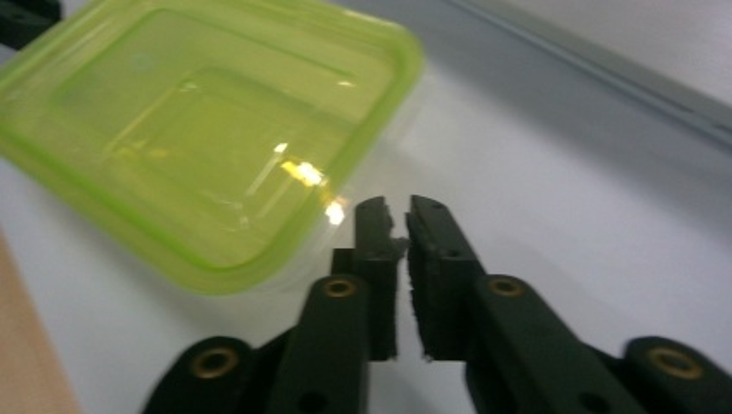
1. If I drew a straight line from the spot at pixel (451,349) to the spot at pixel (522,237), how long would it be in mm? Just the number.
82
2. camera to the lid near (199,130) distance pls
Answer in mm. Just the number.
189
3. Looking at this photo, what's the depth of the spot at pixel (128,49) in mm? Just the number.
221
